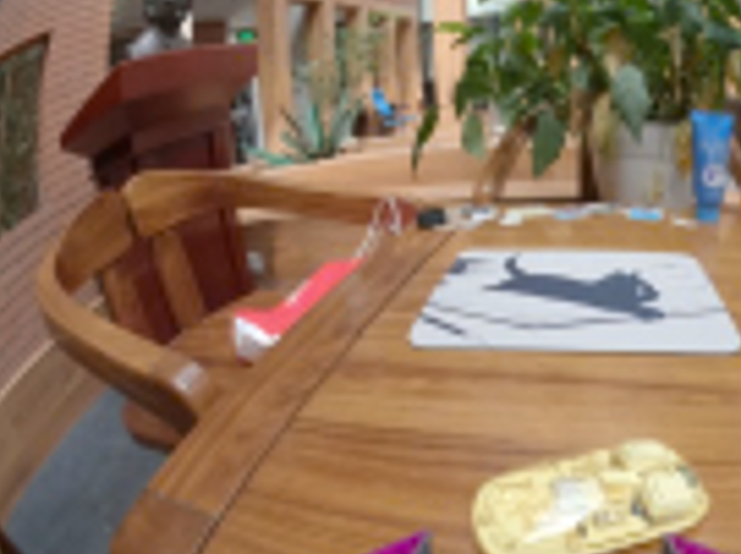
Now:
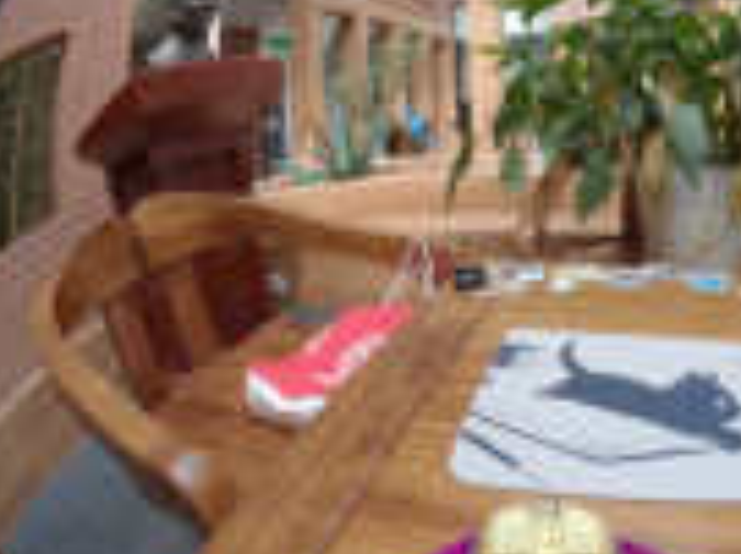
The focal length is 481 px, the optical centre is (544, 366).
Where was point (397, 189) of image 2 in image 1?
[366, 166]
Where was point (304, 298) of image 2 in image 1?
[280, 274]
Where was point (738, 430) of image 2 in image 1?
[654, 308]
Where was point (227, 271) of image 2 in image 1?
[208, 248]
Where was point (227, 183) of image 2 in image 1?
[207, 164]
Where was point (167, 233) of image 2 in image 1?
[155, 205]
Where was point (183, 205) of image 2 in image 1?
[170, 180]
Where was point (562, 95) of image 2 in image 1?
[518, 67]
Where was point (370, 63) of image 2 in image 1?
[337, 47]
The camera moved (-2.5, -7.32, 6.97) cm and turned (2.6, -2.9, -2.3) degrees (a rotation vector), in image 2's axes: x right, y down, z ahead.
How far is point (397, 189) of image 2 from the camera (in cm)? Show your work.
Match in image 1: (366, 166)
Lens distortion: too large to triangulate
Estimated depth: about 208.4 cm
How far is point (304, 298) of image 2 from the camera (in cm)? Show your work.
Match in image 1: (280, 274)
Lens distortion: too large to triangulate
Estimated depth: about 195.7 cm
